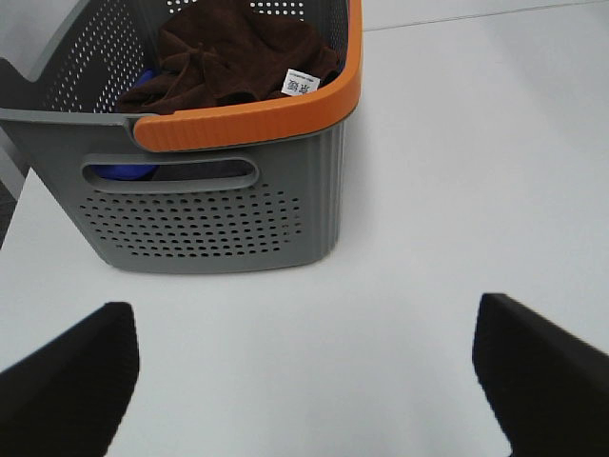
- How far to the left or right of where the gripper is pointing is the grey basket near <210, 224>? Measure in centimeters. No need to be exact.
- left 7 centimeters
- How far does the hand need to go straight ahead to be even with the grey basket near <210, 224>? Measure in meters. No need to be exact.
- about 0.24 meters
